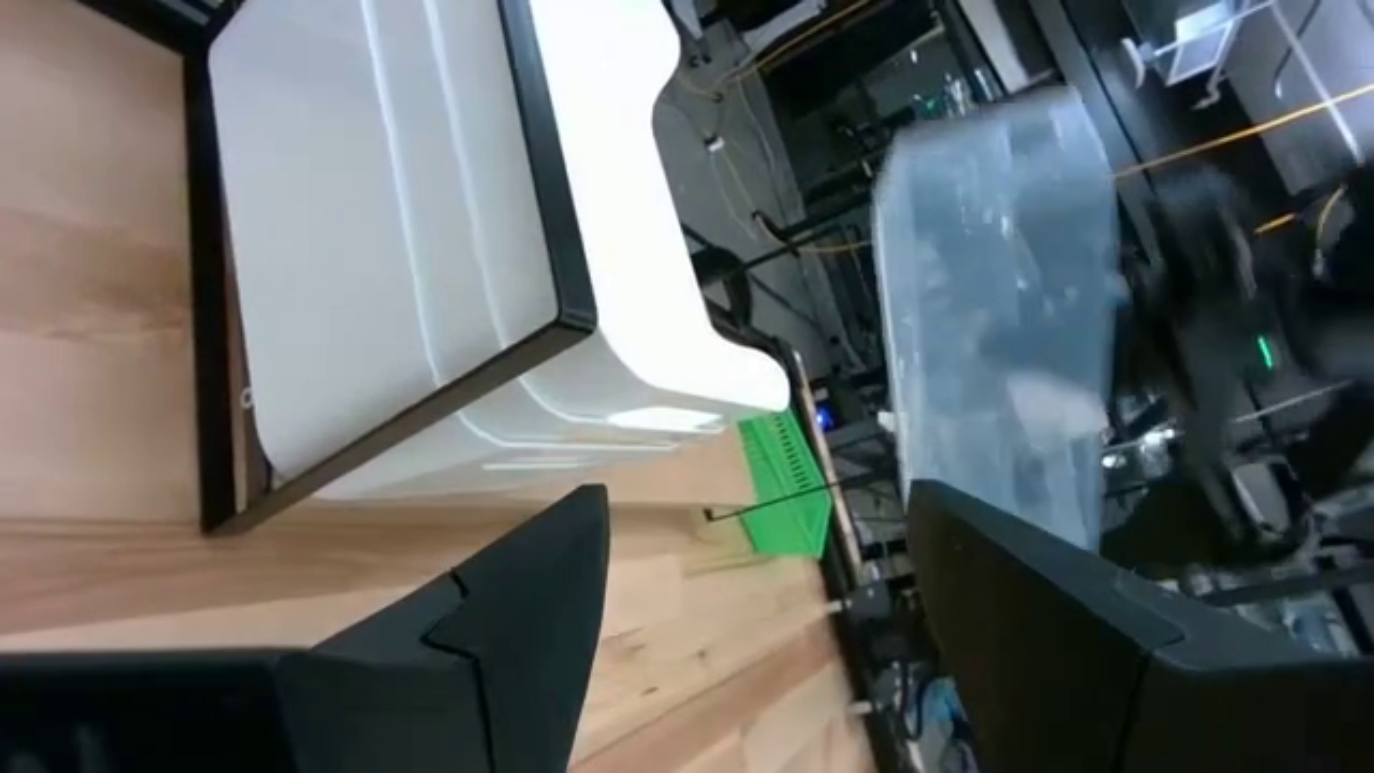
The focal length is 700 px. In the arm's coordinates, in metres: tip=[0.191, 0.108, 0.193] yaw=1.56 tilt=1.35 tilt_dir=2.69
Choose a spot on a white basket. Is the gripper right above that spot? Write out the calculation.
White basket: at (408, 237)
Spot straight below the gripper: (47, 718)
Offset right in the image ≈ -0.032 m, ignoring height (the point only appears right of the landing spot because of the viewpoint)
Offset up in the image ≈ 0.085 m
Image right, in the arm's axes = (cos(yaw), sin(yaw)) = (cos(1.56), sin(1.56)) = (0.011, 1.000)
Image up, in the arm's axes = (-sin(yaw), cos(yaw)) = (-1.000, 0.011)
Move = offset right · image right + offset up · image up = -0.032 · (0.011, 1.000) + 0.085 · (-1.000, 0.011) = (-0.085, -0.031) m
Target = tip + move = (0.191, 0.108) + (-0.085, -0.031) = (0.106, 0.077) m
Distance to move = √((-0.085)² + (-0.031)²) = 0.090 m
Lined up (within 0.02 m)? 0.090 ≥ 0.02, so no
